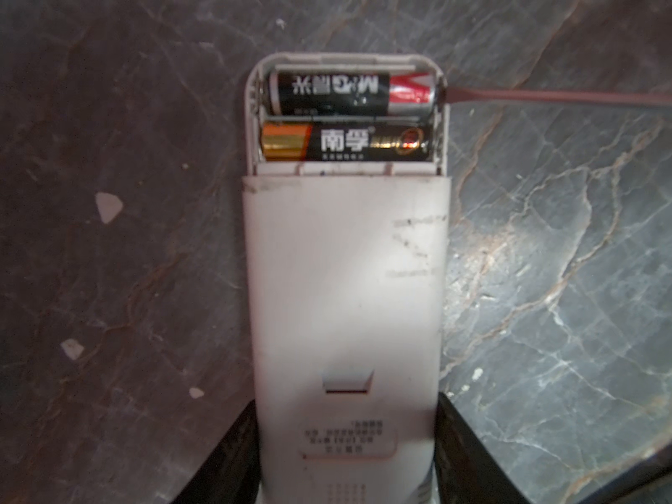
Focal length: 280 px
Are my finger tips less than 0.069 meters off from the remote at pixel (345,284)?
Yes.
